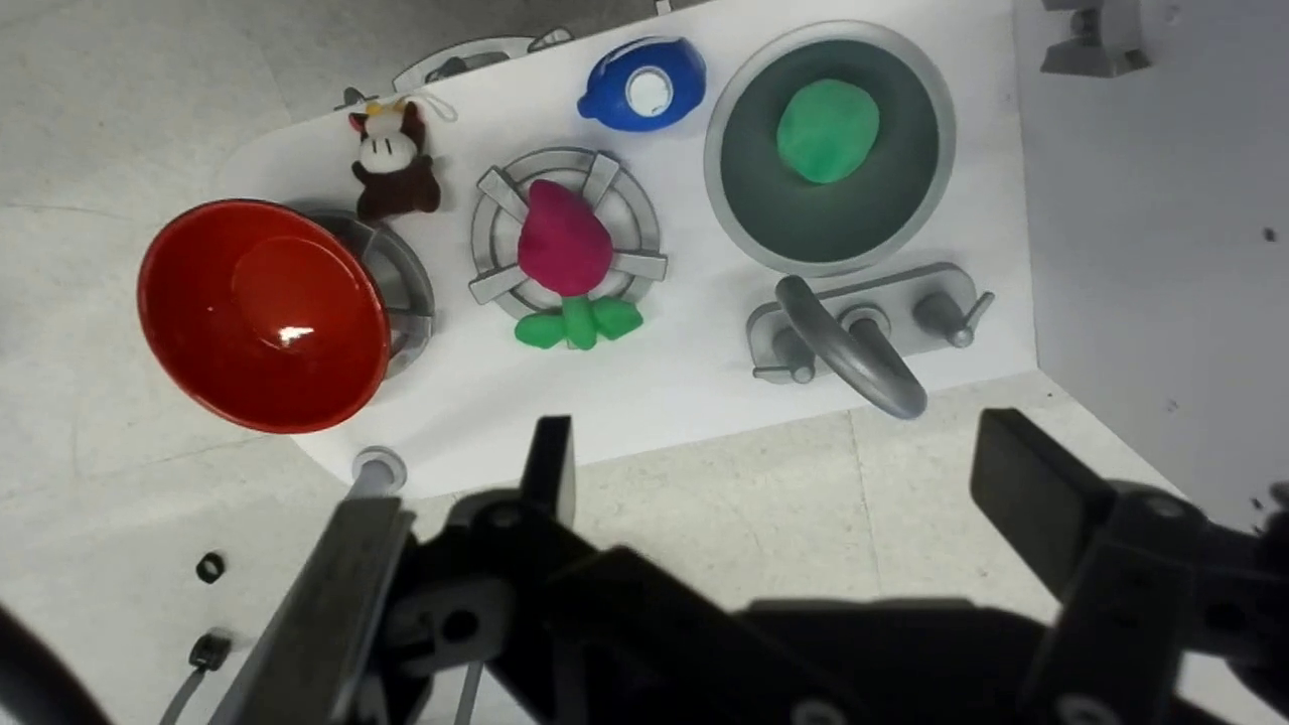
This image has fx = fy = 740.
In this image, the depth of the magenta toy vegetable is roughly 18.2 in.
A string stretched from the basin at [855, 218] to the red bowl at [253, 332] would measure 17.4 in.
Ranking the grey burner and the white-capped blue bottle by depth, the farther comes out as the grey burner.
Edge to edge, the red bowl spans 6.7 in.
